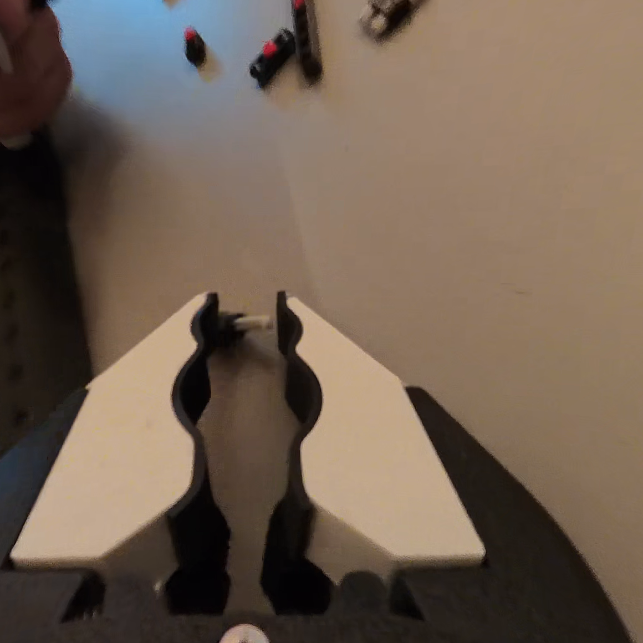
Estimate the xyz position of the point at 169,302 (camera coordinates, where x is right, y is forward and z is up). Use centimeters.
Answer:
(-6.6, 18.3, 0.7)

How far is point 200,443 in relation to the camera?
77mm

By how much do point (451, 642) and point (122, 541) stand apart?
4.4 cm

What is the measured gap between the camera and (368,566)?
65 mm

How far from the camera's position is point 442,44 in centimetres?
16.8

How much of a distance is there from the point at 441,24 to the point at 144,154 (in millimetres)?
142

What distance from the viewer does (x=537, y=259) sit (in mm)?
133

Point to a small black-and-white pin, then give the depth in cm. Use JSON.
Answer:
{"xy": [242, 321], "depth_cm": 15.9}

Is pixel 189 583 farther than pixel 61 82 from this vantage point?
No

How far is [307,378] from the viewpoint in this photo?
9.9 centimetres

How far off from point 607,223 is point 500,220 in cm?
2.5

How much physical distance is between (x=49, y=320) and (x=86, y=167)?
0.099 meters

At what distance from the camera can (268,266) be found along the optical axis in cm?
16.8

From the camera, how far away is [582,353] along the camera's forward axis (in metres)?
0.122

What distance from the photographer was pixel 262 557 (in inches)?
5.31

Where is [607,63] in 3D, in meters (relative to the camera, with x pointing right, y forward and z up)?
(0.077, 0.143, 0.071)
